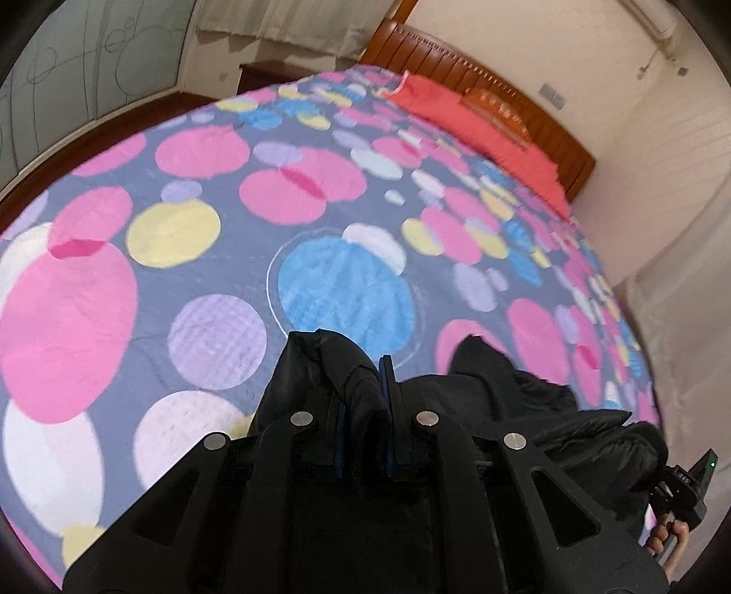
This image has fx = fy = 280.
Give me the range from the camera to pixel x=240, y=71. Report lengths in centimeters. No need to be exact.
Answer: around 124 cm
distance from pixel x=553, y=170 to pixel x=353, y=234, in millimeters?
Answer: around 1329 mm
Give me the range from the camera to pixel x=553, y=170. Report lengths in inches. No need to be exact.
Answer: around 42 in
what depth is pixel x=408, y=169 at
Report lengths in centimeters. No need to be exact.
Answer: around 52 cm
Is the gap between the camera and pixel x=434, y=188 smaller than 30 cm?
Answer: no
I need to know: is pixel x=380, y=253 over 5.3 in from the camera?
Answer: yes
